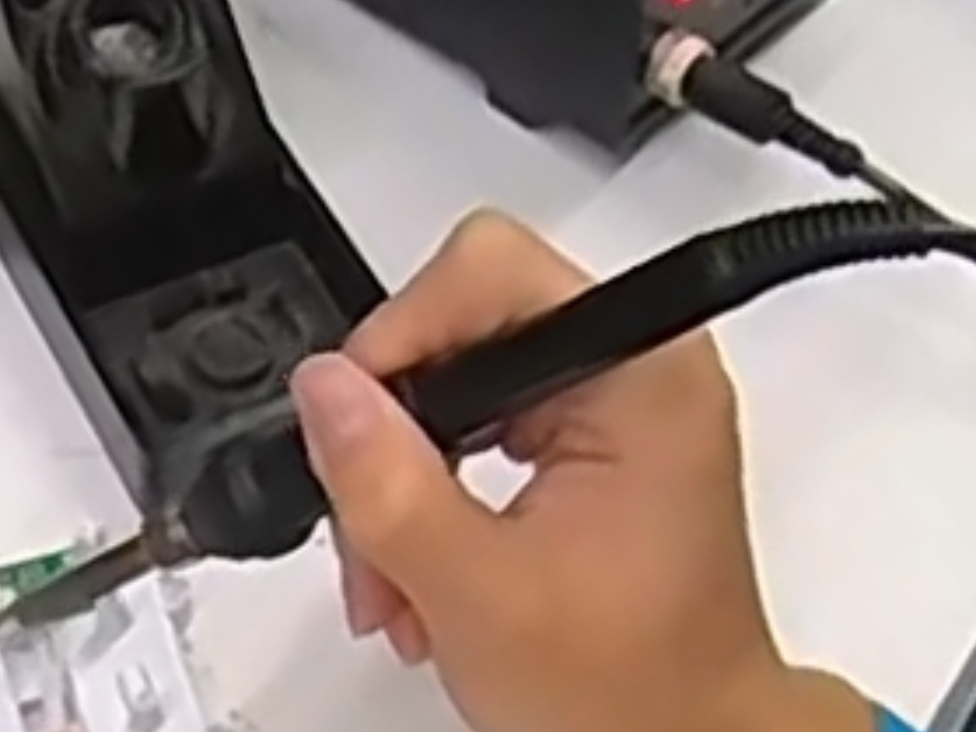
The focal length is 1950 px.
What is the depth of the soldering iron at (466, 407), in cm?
33.7
